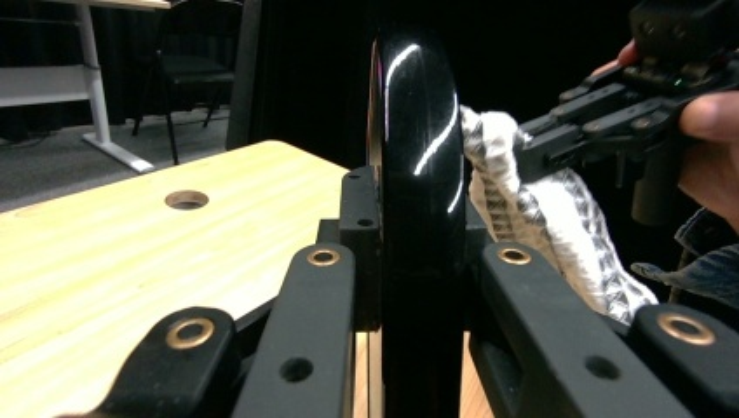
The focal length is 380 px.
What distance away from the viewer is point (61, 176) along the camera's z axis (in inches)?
60.89

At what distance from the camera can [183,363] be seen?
2.02 inches

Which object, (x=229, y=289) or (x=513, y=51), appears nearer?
(x=229, y=289)

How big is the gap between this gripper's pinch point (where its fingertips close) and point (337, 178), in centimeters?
49.2

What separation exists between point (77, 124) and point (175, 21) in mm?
881

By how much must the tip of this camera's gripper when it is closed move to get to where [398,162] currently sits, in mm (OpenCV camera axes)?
(1, -4, -35)

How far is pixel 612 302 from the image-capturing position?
19.9 cm

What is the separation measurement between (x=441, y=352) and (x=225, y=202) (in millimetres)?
443

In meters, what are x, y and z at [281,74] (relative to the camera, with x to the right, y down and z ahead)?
(-0.333, -0.517, 1.436)

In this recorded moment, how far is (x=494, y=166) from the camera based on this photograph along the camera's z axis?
20.2 cm

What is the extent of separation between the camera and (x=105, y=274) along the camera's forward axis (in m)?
0.331

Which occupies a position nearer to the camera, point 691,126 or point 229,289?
point 691,126

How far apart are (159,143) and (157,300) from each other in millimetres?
1973

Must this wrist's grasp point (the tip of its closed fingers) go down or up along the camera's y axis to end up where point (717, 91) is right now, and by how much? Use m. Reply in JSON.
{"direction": "up", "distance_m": 0.056}

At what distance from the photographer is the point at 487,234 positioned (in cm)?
8.5

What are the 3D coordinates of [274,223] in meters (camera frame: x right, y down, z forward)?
(-0.113, 0.017, 0.452)

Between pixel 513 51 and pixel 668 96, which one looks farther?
pixel 513 51

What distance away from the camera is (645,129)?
7.50 inches

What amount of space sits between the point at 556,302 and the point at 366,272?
37 millimetres

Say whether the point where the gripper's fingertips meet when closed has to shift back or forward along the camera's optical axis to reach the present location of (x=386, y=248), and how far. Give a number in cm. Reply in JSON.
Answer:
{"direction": "back", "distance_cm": 3.4}

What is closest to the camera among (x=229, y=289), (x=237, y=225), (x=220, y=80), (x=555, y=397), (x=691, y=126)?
(x=555, y=397)

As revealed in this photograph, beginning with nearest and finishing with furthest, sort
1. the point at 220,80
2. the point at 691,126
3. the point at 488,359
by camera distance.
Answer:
the point at 488,359, the point at 691,126, the point at 220,80

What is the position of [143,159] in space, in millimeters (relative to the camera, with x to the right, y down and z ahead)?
(-1088, -244, 1816)

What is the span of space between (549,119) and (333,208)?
333mm

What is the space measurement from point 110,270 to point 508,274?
0.372m

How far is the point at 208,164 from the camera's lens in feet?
1.812

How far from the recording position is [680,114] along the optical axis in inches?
7.62
